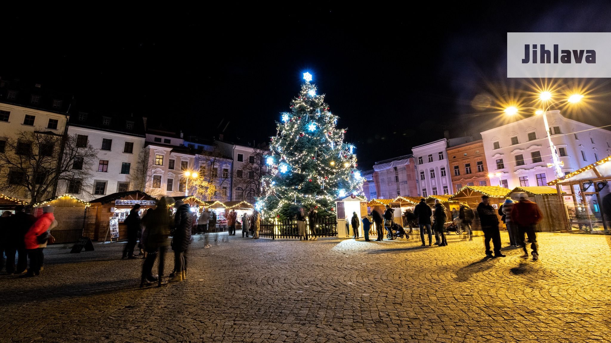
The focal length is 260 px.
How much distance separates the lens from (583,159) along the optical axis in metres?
32.0

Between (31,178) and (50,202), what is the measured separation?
52.8ft

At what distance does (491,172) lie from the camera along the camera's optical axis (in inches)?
1486

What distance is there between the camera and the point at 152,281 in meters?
5.85

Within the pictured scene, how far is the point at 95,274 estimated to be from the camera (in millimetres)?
6906

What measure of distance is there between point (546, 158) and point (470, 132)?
12340 mm

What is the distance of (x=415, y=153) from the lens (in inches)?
1866

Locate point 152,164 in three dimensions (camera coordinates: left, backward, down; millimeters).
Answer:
(21109, -35562, -925)

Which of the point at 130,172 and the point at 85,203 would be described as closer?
the point at 85,203

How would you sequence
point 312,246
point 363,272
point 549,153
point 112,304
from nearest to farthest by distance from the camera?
point 112,304, point 363,272, point 312,246, point 549,153

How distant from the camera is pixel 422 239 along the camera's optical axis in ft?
36.5

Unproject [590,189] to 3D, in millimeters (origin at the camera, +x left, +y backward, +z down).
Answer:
(-32221, -29203, 2009)

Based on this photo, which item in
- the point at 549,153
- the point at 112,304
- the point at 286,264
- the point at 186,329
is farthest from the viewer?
the point at 549,153

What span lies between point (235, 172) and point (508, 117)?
42463 millimetres

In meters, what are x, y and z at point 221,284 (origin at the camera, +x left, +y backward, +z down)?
(1.79, -5.53, 2.43)

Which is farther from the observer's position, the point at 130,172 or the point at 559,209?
the point at 130,172

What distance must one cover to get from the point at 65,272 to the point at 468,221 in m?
16.7

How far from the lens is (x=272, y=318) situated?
3.57 m

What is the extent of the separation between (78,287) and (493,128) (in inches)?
1848

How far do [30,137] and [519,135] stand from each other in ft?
200

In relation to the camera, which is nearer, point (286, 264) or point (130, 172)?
point (286, 264)

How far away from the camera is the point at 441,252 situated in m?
9.13

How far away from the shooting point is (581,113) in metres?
34.2
